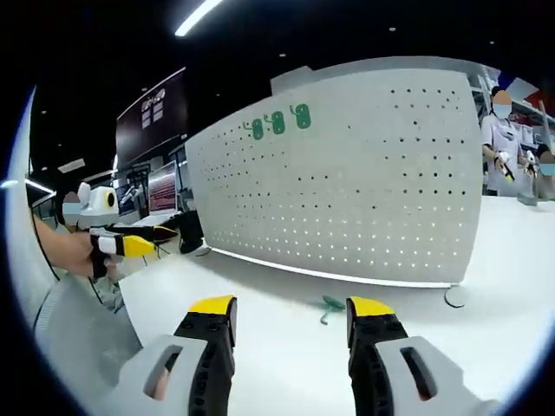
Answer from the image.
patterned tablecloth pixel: No patterned tablecloth in view
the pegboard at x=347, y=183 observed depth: 28.3 cm
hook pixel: x=329, y=305
